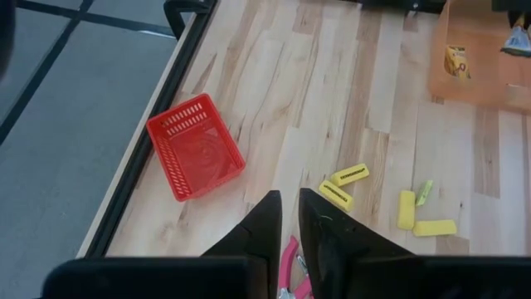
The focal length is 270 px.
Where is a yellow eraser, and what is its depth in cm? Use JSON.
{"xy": [357, 173], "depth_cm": 44.5}
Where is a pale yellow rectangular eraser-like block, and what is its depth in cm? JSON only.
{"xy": [428, 228], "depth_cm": 40.5}
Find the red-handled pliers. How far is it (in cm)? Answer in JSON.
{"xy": [292, 246], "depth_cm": 41.3}
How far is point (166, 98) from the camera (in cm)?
51.9
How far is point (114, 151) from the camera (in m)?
1.482
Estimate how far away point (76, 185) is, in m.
1.423
